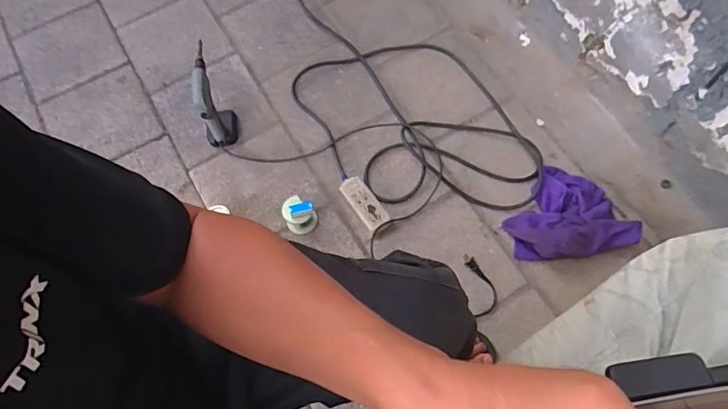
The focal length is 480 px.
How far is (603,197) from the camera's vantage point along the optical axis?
39.68 inches

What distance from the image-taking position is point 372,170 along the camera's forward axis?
1100 millimetres

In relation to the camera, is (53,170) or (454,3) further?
(454,3)

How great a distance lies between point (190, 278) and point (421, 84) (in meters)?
0.948

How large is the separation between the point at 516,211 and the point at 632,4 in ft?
1.451

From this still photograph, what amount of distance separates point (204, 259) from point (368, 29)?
3.398 feet

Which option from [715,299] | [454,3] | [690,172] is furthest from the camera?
[454,3]

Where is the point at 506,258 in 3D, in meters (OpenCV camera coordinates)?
(0.293, 0.111, 0.992)

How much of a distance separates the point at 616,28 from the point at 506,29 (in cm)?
28.9

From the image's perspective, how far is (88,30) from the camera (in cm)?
127.2

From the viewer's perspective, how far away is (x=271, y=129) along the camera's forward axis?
3.726 ft

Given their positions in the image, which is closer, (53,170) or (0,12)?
(53,170)

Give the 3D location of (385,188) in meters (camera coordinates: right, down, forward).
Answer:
(0.048, -0.035, 1.085)

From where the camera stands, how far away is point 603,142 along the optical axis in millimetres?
1084

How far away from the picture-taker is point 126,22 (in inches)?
50.42

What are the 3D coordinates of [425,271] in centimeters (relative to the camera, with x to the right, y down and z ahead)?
(6.3, 6.8, 49.2)

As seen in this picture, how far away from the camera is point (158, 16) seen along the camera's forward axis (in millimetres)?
1251

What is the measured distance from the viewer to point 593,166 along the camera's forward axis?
42.91 inches

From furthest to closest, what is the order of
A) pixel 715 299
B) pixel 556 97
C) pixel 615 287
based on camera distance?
pixel 556 97 > pixel 615 287 > pixel 715 299

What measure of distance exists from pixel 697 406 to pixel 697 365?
0.102 feet

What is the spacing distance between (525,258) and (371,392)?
0.777 m

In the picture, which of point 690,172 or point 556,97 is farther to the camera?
point 556,97

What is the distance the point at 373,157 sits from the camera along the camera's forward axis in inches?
43.23
